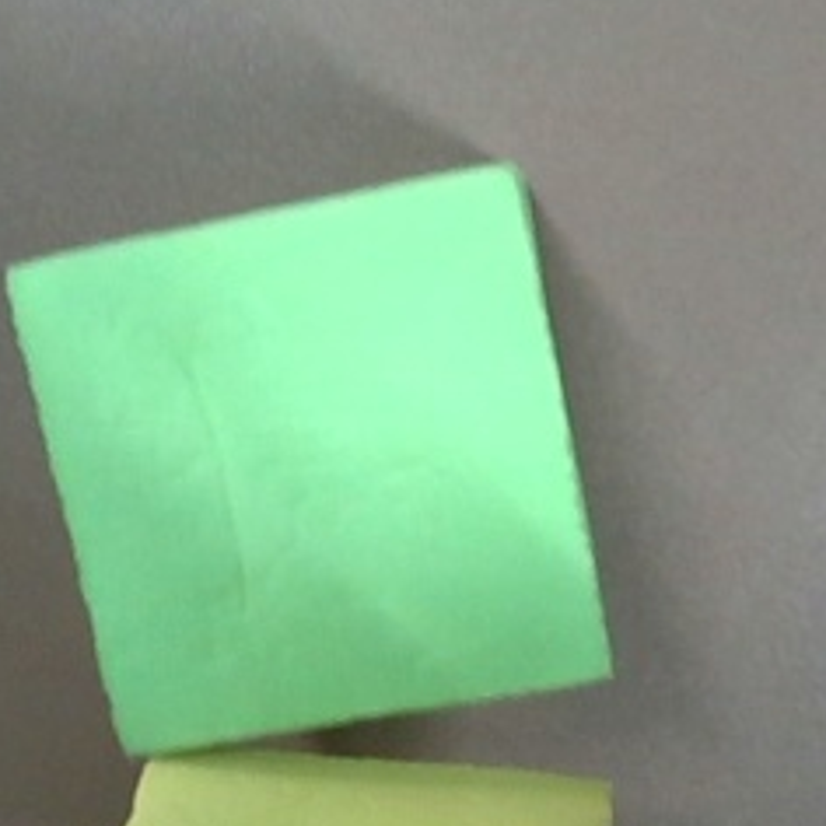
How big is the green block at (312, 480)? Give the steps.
Physical size ~ 5.8 cm
Endpoints: (263, 215), (356, 718)
Apparent size = sqrt((356 - 263)**2 + (718 - 215)**2) = 512 px
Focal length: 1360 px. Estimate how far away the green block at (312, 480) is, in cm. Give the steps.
Depth = focal length * physical size / apparent size = 1360 * 5.8 / 512 = 15.4 cm
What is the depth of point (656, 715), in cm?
21.9
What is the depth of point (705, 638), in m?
0.217
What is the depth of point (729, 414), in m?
0.212
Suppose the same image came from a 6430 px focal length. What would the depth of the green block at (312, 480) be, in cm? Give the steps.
Depth = focal length * physical size / apparent size = 6430 * 5.8 / 512 = 72.8 cm
